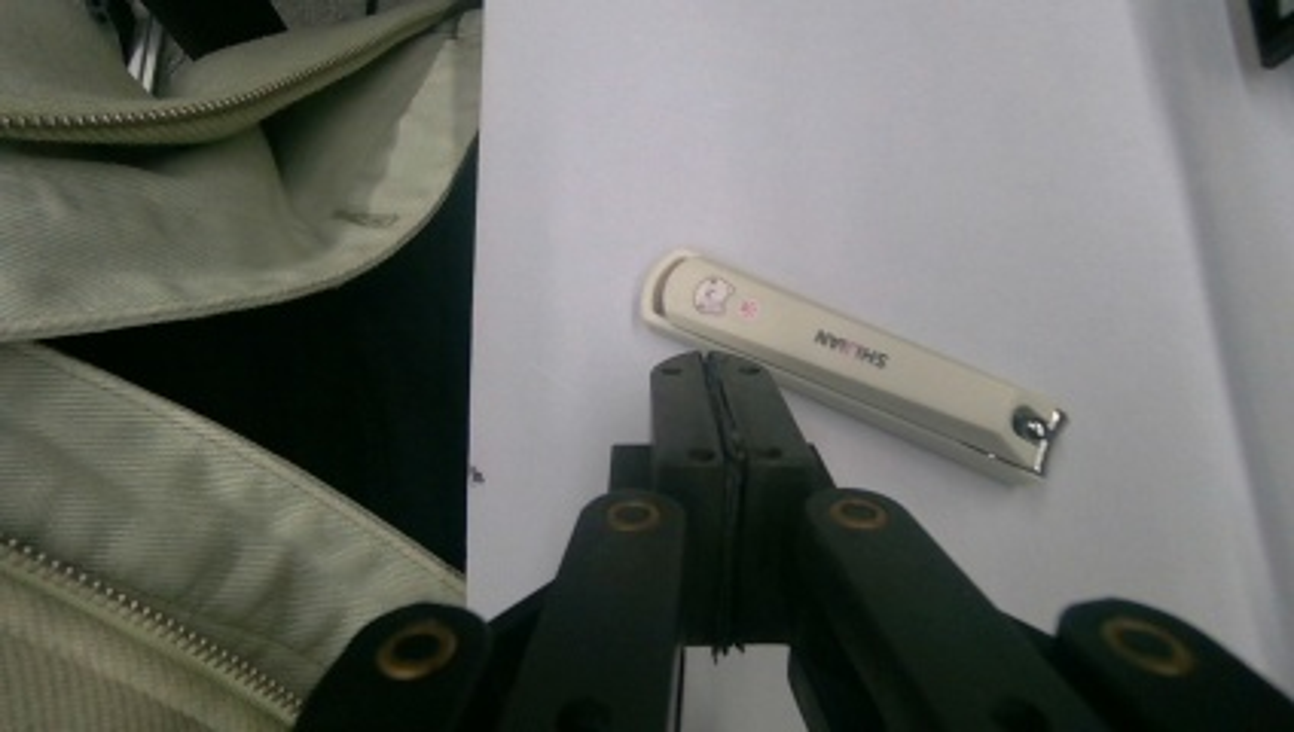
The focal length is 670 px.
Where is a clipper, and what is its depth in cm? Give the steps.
Pixel: (856, 367)
Opposite edges: (644, 278), (1048, 450)
Size in pixels = √((1048 - 644)² + (450 - 278)²) = 439 px
Real size ≈ 7.0 cm
Distance from the camera = focal length × real size / size in pixels = 670 × 7.0 / 439 = 10.7 cm
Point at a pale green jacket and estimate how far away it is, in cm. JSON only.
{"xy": [196, 184], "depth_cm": 18.0}
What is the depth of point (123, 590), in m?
0.13
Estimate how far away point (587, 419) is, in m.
0.12
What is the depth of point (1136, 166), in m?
0.12
